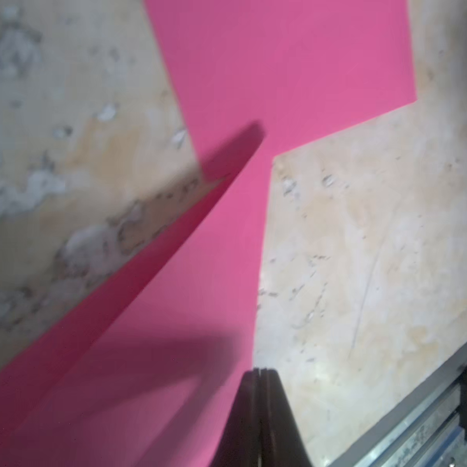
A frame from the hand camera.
Does the end effector need a leftward or rightward shift to align with the pink sheet at (225, 250)?
left

How far in front of the tool tip does the pink sheet at (225, 250) sit along the gripper's axis, ignoring sideways offset, in mm? Digits only.
27

up or down in the picture so the gripper points at the pink sheet at (225, 250)
up

